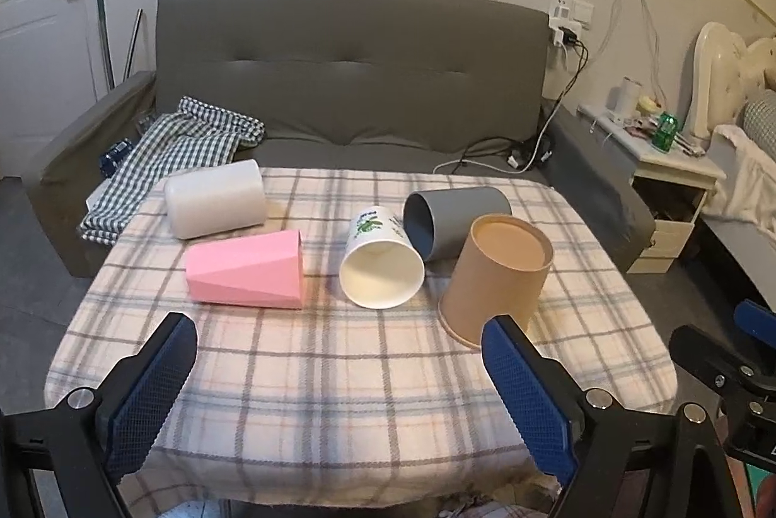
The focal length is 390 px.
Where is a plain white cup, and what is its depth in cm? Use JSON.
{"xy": [215, 199], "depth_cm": 37.9}
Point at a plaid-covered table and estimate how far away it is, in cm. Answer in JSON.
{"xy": [353, 385], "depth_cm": 27.3}
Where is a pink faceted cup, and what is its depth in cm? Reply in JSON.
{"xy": [248, 269], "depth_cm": 30.1}
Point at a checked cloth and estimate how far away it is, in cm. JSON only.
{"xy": [176, 151], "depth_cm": 87.6}
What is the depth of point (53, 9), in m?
1.018
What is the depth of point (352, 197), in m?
0.489
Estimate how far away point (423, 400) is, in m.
0.262
